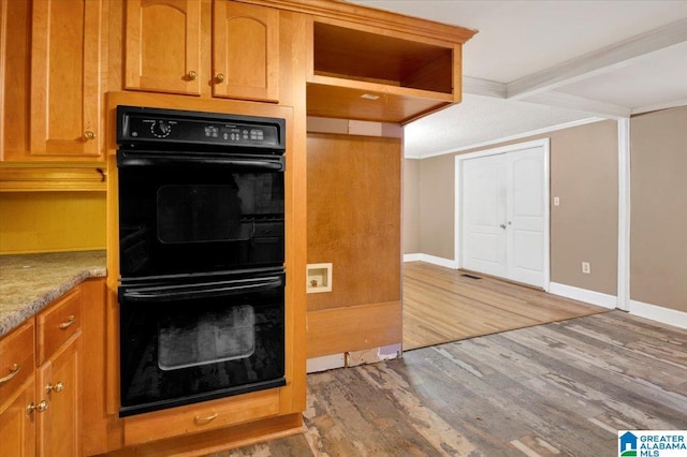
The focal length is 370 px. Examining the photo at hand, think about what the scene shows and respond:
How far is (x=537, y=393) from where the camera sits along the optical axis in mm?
2355

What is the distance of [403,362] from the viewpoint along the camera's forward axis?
2832mm

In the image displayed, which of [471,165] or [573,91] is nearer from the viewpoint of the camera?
[573,91]

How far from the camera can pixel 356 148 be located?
8.79 ft

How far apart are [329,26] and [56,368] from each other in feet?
6.32

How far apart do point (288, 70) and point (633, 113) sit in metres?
4.01

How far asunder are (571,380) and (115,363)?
8.94 feet

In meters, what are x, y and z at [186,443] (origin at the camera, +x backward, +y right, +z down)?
(-1.76, -0.74, 1.02)

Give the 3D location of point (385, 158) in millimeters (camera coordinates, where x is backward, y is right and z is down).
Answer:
(-2766, 315, -522)

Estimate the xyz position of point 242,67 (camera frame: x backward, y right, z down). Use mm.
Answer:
(-1731, -472, -751)

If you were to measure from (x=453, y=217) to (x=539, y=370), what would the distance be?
440 centimetres

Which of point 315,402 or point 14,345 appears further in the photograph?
point 315,402

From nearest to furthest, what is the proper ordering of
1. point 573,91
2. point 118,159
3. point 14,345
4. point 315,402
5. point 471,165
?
point 14,345 → point 118,159 → point 315,402 → point 573,91 → point 471,165

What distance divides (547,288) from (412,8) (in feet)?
14.2

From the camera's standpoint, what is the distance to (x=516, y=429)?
1.97 metres

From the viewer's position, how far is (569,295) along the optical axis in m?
4.73

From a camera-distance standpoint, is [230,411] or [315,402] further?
[315,402]

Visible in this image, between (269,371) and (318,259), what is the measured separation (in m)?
0.95

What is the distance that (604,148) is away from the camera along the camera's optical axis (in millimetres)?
4285

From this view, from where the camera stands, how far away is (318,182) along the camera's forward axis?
2576 millimetres

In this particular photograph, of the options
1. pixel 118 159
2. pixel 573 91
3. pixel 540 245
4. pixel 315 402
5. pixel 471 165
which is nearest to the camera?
pixel 118 159

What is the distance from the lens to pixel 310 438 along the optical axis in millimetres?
1903

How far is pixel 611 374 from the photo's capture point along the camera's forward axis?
102 inches
